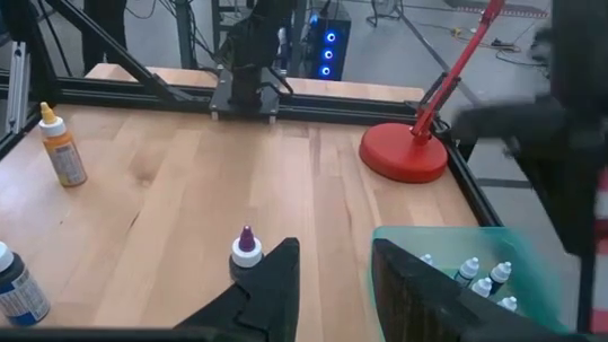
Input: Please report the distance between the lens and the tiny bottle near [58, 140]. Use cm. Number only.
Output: 46.9
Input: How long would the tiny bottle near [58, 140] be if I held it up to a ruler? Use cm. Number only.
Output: 11.8
